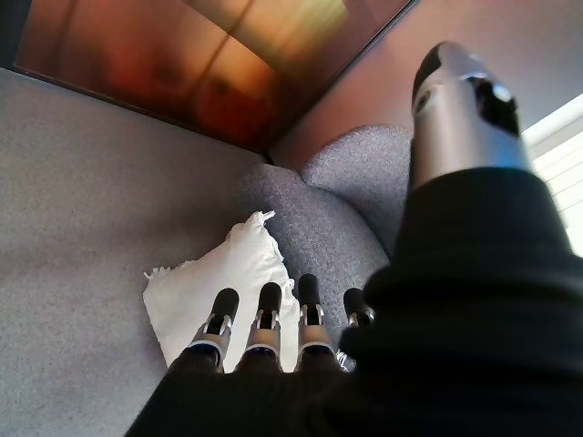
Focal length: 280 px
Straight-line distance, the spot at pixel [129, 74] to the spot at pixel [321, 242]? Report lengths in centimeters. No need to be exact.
88 cm
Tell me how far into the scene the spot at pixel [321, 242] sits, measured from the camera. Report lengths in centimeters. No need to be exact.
74 cm
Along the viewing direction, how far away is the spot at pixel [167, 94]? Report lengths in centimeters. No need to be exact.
110 cm
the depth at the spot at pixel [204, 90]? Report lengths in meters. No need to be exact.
1.16 m
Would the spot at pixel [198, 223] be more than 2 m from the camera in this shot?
no
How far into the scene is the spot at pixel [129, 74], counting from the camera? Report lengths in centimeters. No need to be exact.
97 cm
